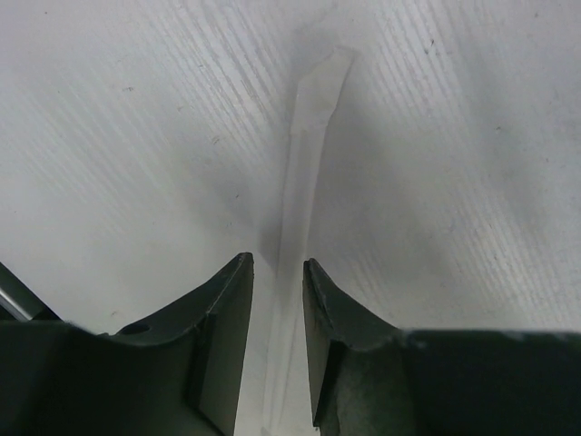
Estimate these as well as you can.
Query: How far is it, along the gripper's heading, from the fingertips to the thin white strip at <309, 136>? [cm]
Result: about 3.1cm
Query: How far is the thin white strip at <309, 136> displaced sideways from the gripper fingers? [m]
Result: 0.012m to the right
